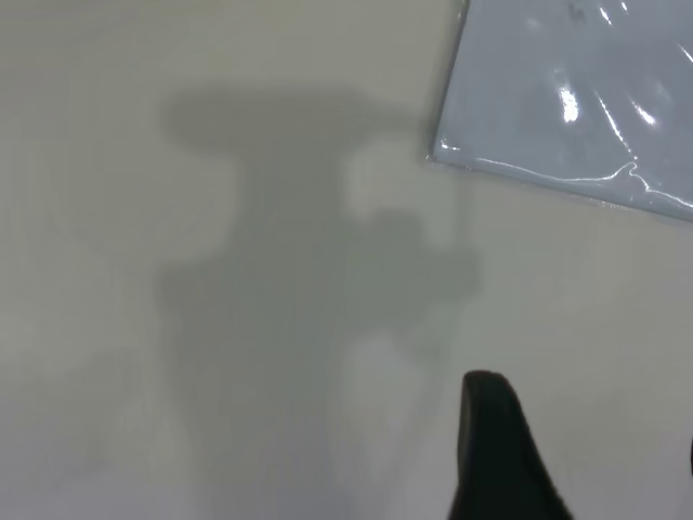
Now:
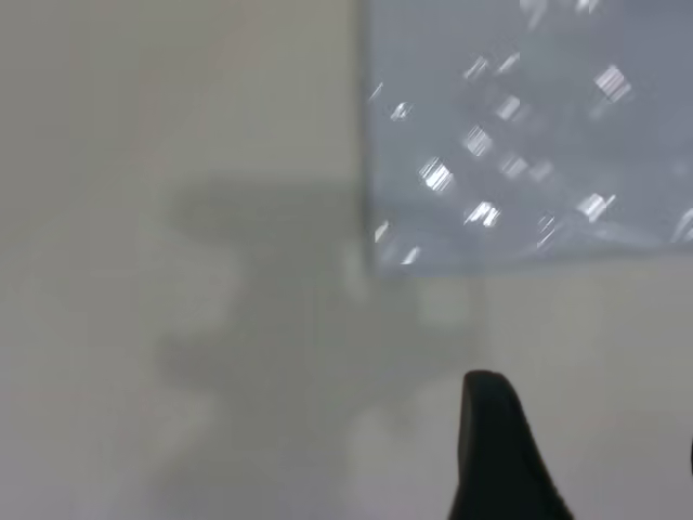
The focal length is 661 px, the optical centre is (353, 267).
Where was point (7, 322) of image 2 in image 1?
[20, 130]
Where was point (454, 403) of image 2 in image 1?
[452, 329]
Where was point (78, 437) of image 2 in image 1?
[68, 268]
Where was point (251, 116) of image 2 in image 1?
out of view
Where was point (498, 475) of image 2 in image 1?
on the gripper
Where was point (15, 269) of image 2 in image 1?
[41, 76]
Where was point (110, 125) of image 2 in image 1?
out of view
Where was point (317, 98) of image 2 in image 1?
out of view
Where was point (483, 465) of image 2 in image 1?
on the gripper
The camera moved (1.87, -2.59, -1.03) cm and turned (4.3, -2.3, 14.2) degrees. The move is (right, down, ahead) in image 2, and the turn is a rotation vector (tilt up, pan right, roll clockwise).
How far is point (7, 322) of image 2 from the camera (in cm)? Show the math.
Match in image 1: (20, 130)
Lens distortion: small
Without the rotation = (20, 130) rotated by (-4.3, 2.3, -14.2) degrees = (38, 263)
Shift in y = 263 - 322 = -59 px
Pixels from centre = 263 - 267 = -4 px
Depth = (focal length * move down - pixels from centre * move ahead) / shift = (661 * (-2.59) - (-4) * (-1.03)) / (-59) = (-1711.99 - 4.12) / (-59) = -1716.11 / (-59) = 29.1 cm
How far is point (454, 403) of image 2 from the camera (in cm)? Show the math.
Match in image 1: (452, 329)
Lens distortion: small
Without the rotation = (452, 329) rotated by (-4.3, 2.3, -14.2) degrees = (499, 350)
Shift in y = 350 - 403 = -53 px
Pixels from centre = 350 - 267 = 83 px
Depth = (focal length * move down - pixels from centre * move ahead) / shift = (661 * (-2.59) - 83 * (-1.03)) / (-53) = (-1711.99 - (-85.49)) / (-53) = -1626.5 / (-53) = 30.7 cm
